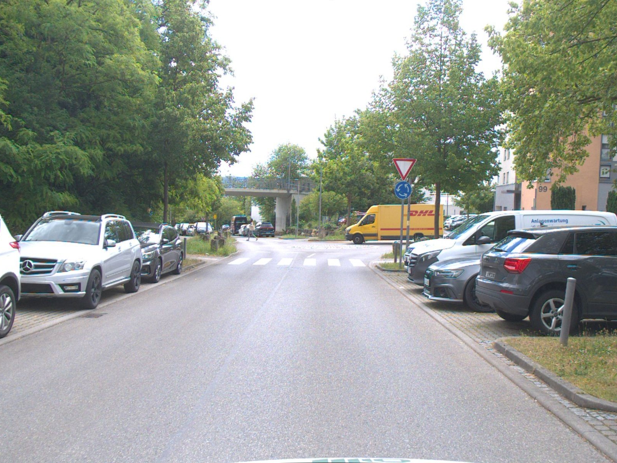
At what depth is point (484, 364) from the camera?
7.14m

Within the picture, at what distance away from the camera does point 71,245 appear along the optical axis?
38.5 feet

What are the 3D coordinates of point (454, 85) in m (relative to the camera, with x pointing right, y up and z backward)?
(4.84, 4.62, -20.53)

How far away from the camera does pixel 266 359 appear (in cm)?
736

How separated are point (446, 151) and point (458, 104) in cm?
355

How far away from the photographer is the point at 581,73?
735 centimetres

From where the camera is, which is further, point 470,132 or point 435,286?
point 470,132

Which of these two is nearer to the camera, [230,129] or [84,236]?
[84,236]

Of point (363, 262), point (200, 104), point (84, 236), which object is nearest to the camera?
point (84, 236)

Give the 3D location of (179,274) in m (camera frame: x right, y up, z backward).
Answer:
(-3.88, -1.25, -18.95)

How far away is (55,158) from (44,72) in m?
2.80

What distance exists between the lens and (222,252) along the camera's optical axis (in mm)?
29220

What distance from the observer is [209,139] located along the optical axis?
20224 millimetres

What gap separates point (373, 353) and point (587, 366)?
8.29 ft

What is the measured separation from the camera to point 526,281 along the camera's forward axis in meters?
8.57

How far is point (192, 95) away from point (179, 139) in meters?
1.42

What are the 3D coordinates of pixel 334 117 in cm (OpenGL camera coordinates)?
(333, 1357, -7797)

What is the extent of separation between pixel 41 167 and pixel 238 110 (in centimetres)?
775

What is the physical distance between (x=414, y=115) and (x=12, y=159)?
12.8 metres

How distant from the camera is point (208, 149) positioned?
21.2m

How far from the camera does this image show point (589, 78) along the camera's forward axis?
7.45 metres

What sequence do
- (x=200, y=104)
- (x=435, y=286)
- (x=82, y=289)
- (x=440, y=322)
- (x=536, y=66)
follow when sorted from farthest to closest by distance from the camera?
(x=200, y=104) > (x=435, y=286) > (x=82, y=289) > (x=440, y=322) > (x=536, y=66)

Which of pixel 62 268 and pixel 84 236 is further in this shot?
pixel 84 236
